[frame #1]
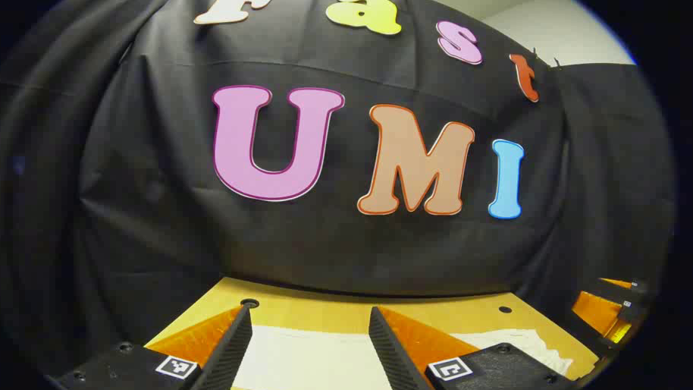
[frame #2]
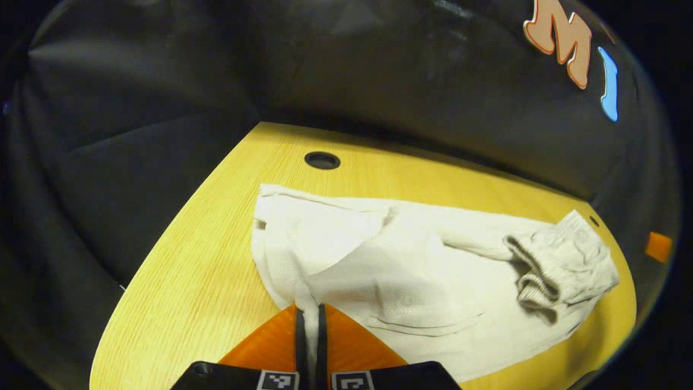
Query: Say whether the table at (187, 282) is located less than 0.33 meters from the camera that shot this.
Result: yes
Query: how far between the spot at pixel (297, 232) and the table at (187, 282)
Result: Around 0.111 meters.
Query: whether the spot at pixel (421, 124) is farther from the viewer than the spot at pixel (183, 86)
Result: yes
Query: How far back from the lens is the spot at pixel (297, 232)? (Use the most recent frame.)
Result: The camera is 0.216 meters from the spot at pixel (297, 232).
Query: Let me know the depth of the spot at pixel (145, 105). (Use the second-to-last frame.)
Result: 0.423 meters.
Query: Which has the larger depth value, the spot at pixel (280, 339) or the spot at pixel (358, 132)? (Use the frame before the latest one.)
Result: The spot at pixel (358, 132), by depth.
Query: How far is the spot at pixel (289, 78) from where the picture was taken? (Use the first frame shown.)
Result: The camera is 0.471 meters from the spot at pixel (289, 78).
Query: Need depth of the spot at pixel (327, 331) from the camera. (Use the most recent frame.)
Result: It's 0.108 meters away.
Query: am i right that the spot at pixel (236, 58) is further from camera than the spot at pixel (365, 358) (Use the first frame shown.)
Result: yes
